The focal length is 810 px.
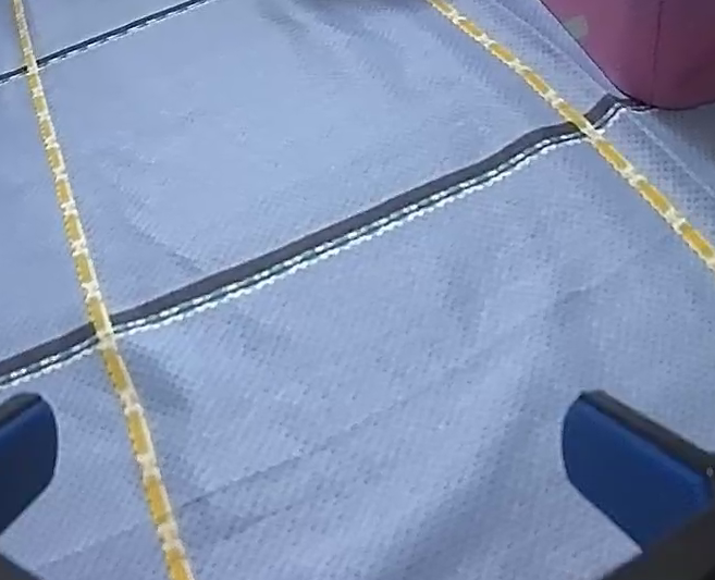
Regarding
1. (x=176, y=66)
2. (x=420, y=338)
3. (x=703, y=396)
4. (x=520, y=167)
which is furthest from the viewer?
(x=176, y=66)

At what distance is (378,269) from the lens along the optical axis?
0.716 feet

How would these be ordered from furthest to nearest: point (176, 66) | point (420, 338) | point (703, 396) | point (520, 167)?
point (176, 66), point (520, 167), point (420, 338), point (703, 396)

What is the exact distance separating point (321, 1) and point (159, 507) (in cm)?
21.8

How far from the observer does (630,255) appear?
0.21 metres

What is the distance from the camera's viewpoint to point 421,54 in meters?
0.28

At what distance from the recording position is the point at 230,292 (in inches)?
8.62

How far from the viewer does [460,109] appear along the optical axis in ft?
0.84

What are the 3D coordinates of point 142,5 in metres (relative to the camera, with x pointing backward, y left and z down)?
(-0.341, 0.097, -0.127)

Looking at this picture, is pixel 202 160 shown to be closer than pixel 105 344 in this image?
No

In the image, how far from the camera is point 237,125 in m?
0.27

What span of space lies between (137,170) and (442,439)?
0.14 m

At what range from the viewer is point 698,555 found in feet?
0.24

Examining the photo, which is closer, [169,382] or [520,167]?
[169,382]

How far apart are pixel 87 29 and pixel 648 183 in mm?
247

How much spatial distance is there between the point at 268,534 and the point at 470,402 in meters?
0.06

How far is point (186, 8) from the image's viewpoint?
330 mm

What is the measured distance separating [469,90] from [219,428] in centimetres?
14.0

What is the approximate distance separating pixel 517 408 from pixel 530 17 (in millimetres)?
168

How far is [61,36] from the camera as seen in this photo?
333 mm

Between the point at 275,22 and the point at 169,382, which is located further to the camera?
the point at 275,22

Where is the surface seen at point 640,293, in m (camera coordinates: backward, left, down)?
(-0.202, -0.074, 0.002)

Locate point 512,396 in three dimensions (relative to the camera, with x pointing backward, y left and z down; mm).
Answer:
(-188, -36, 25)
